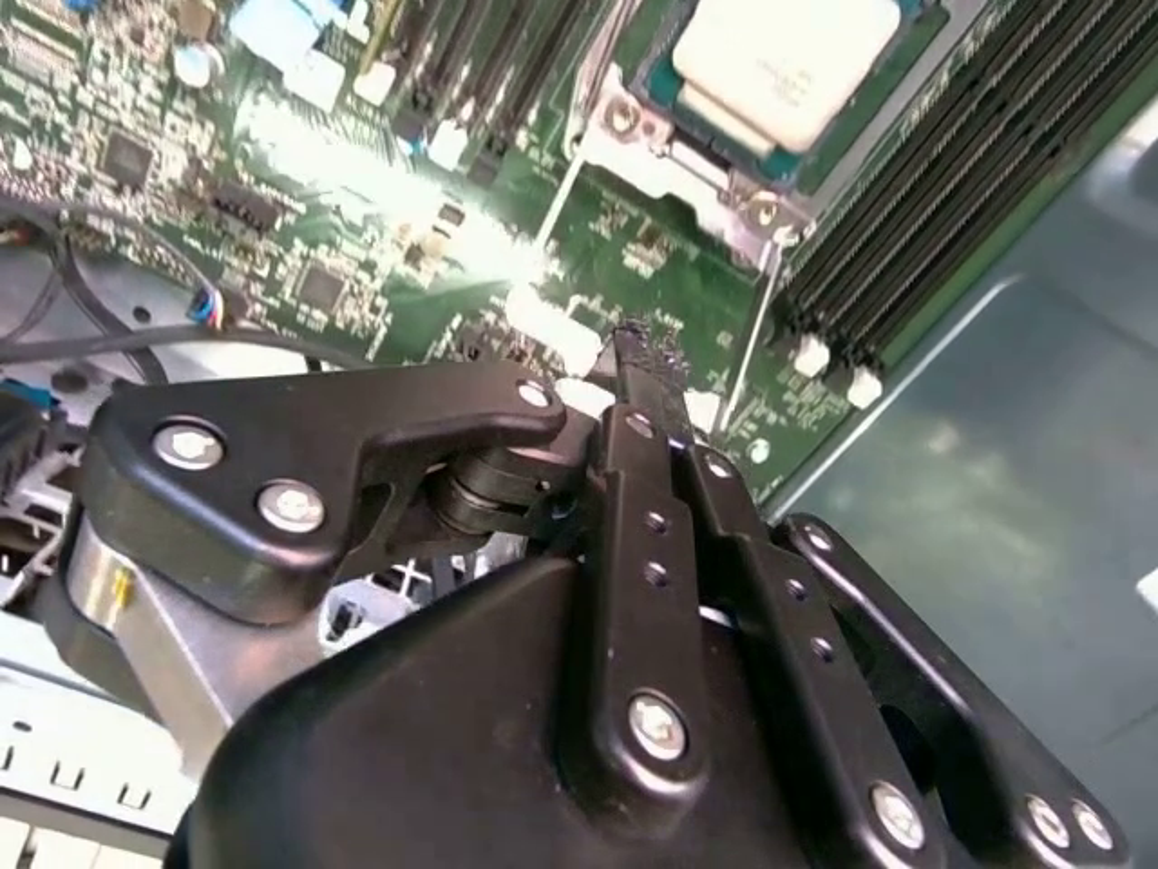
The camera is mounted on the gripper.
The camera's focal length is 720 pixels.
**If a marble started at the green circuit board seen at (368, 270) and rolled straight toward the left edge of the photo, would it cross the photo's centre line?**
No

**Where should a text box go to avoid covering the green circuit board seen at (368, 270), left or right?**
Right

